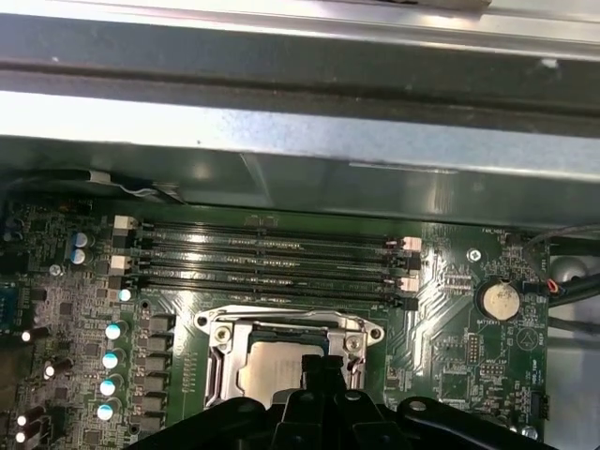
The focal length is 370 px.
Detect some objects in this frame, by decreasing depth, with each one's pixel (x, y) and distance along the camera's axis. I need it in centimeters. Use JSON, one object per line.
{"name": "black cable", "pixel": [592, 329], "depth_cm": 21.9}
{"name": "silver screw", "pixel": [473, 255], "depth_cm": 20.4}
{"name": "green motherboard", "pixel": [102, 303], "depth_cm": 20.0}
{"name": "silver screw", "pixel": [528, 431], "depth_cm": 19.9}
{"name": "silver screw", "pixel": [352, 343], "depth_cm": 19.6}
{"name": "silver screw", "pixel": [222, 336], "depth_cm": 19.6}
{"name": "cylindrical capacitor", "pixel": [81, 240], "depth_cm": 19.5}
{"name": "cylindrical capacitor", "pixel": [79, 256], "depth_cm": 19.4}
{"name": "metal CPU socket bracket", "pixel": [256, 352], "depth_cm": 19.3}
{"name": "cylindrical capacitor", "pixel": [115, 330], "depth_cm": 19.2}
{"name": "cylindrical capacitor", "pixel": [62, 366], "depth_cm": 19.2}
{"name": "cylindrical capacitor", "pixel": [113, 357], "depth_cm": 19.1}
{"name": "cylindrical capacitor", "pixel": [33, 335], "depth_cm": 19.0}
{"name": "cylindrical capacitor", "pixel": [110, 385], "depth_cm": 19.0}
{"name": "cylindrical capacitor", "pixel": [105, 412], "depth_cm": 18.9}
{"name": "cylindrical capacitor", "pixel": [32, 414], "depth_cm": 18.8}
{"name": "cylindrical capacitor", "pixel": [30, 430], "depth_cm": 18.7}
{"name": "silver screw", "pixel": [417, 406], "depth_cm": 10.9}

